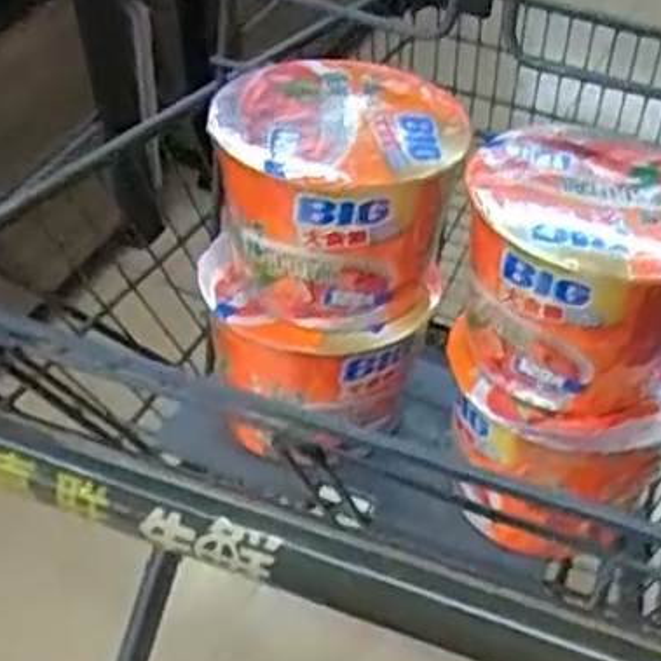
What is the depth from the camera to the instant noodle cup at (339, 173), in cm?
62.1
